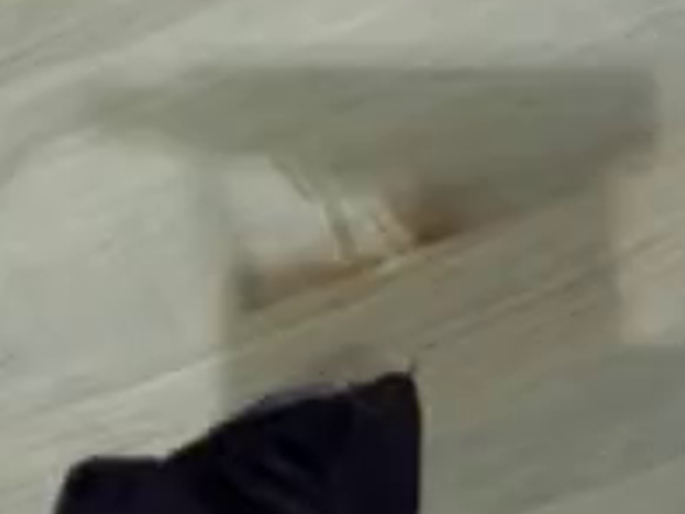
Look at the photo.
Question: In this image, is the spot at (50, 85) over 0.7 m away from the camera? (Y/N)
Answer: N

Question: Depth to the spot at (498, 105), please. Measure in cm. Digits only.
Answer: 39.7

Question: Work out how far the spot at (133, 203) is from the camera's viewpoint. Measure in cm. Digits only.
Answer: 39.7

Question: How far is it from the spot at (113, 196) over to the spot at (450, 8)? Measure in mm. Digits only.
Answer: 119

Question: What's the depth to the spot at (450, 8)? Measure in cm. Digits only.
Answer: 39.6

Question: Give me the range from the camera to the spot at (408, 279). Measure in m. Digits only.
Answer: 0.398

